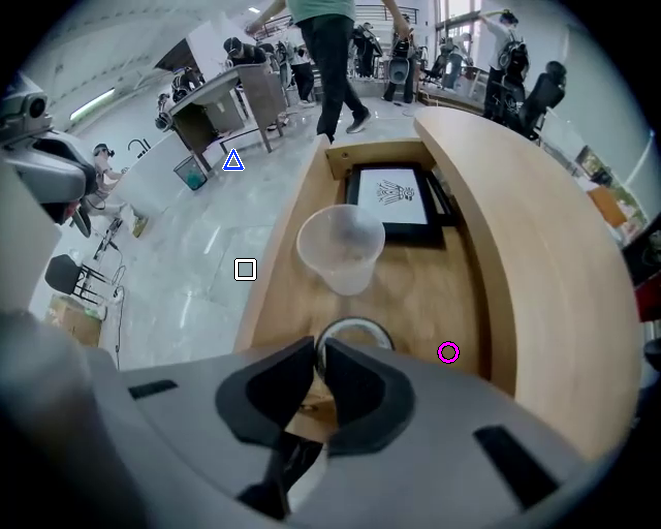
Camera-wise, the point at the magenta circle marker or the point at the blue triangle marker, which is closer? Looks like the point at the magenta circle marker.
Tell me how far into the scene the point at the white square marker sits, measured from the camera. Around 0.626 m.
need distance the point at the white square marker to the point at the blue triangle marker My estimate is 1.411 m.
